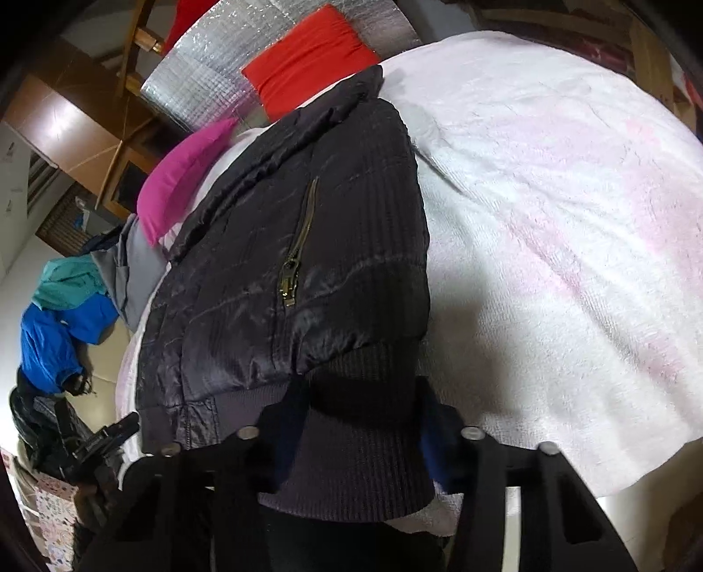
Input: Judge whether point [374, 438] lies more than 210 millimetres away from the camera. Write 1 for yes and 0 for no.
Output: 0
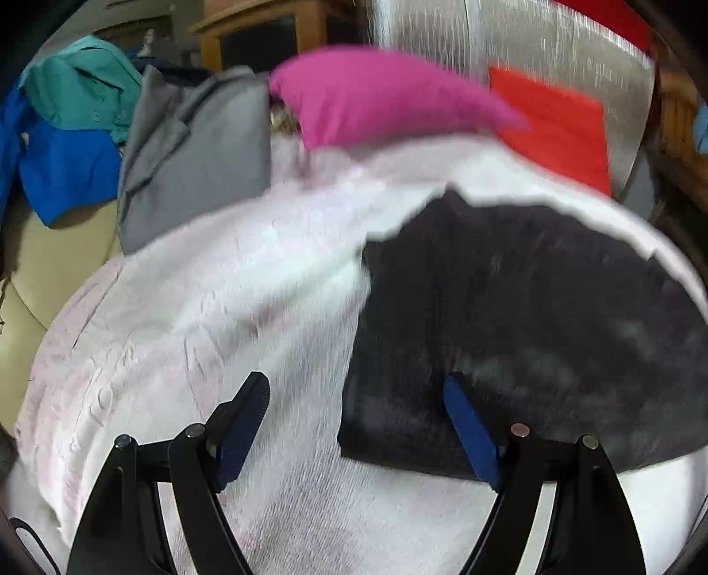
Input: Judge whether point [377, 347] lies more than 200 millimetres away from the camera. Write 1 for yes and 0 for no.
Output: 0
